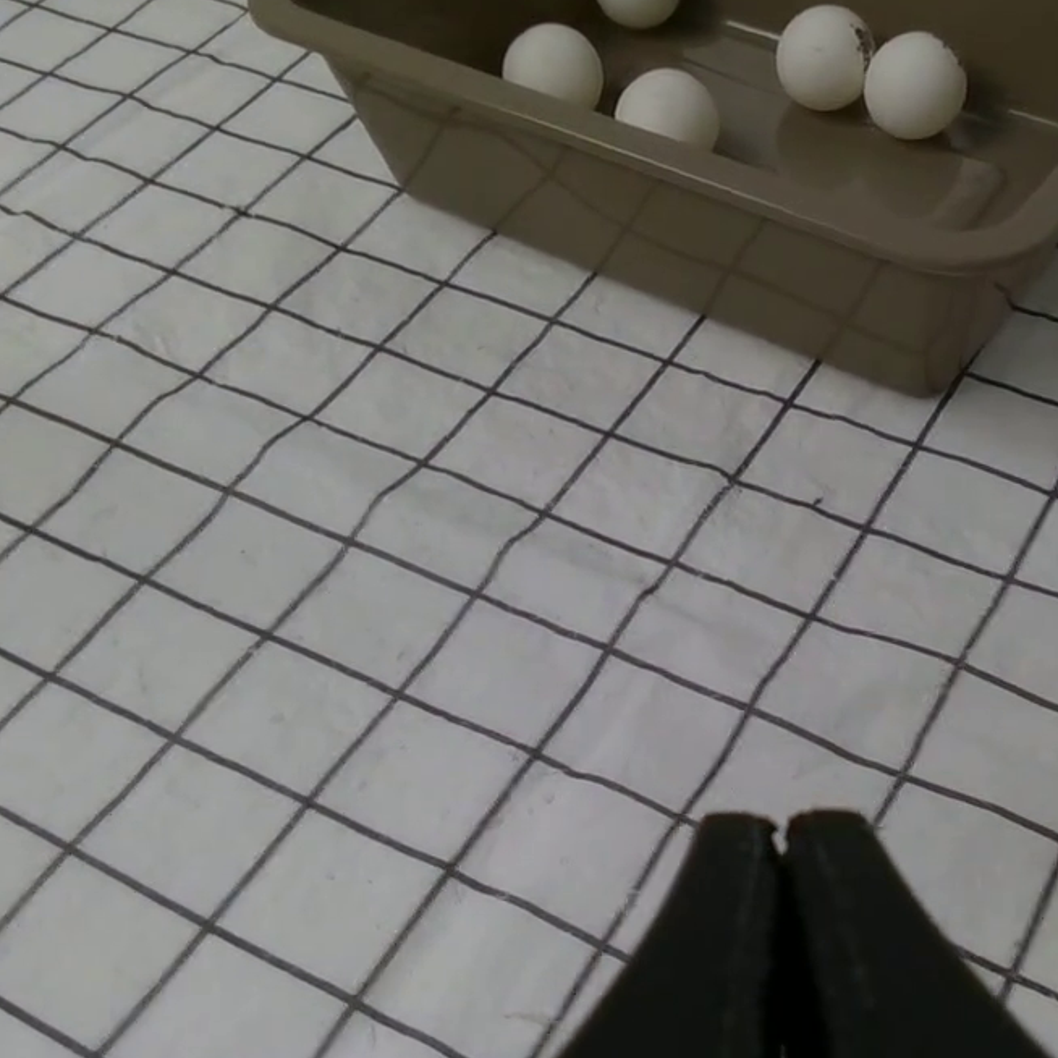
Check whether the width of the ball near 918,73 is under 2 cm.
no
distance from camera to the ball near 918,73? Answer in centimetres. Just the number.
58.1
